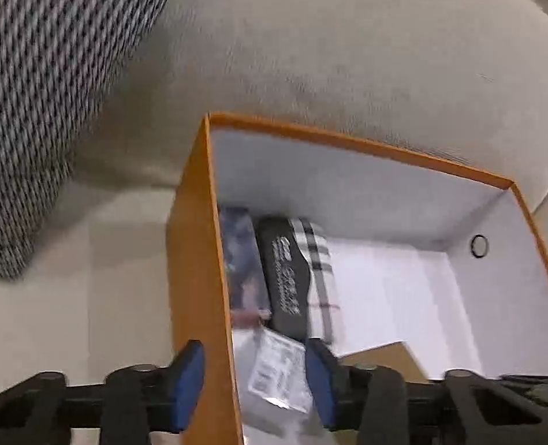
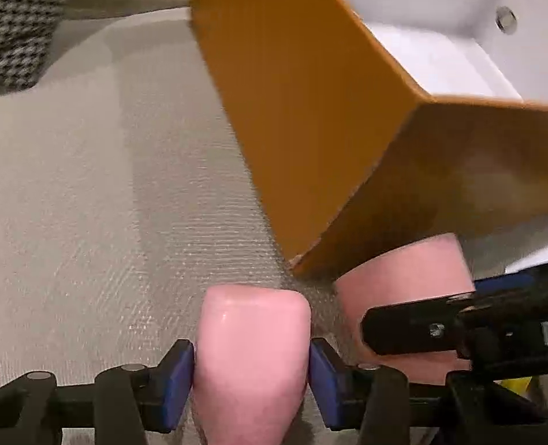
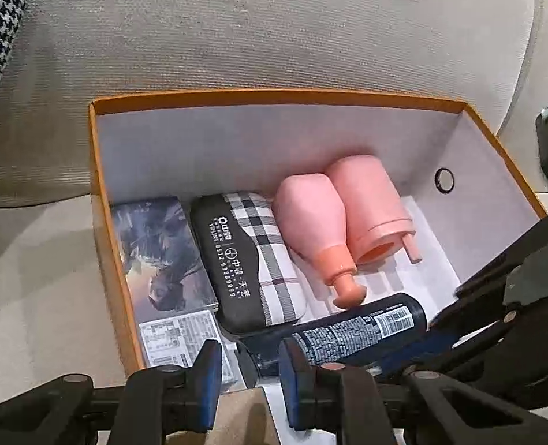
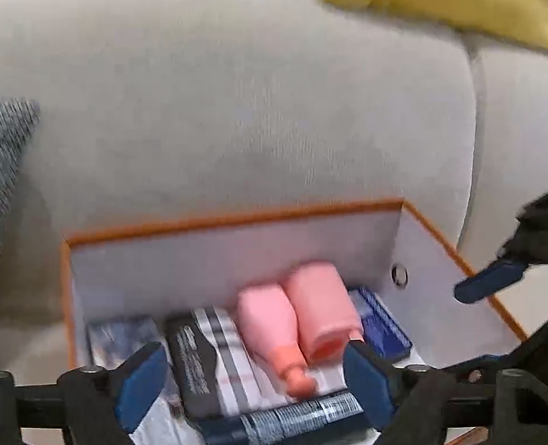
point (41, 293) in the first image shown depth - 23.9 cm.
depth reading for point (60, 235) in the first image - 26.5 cm.
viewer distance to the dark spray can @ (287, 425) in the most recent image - 26.4 cm.
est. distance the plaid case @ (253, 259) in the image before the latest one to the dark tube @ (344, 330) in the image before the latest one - 7.0 cm.
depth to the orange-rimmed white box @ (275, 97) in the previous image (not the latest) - 23.3 cm.
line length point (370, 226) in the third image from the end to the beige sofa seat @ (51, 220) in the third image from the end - 13.2 cm.
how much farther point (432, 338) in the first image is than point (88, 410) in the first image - 25.3 cm.
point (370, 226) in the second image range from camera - 15.3 cm.
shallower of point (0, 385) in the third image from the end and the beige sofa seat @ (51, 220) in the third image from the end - Point (0, 385) in the third image from the end.
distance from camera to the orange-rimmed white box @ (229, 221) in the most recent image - 30.6 cm.
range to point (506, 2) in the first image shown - 29.0 cm.
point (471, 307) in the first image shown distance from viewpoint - 35.8 cm.
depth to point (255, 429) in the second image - 11.7 cm.
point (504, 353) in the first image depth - 31.3 cm.
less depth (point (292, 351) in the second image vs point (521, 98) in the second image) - Point (292, 351) in the second image.
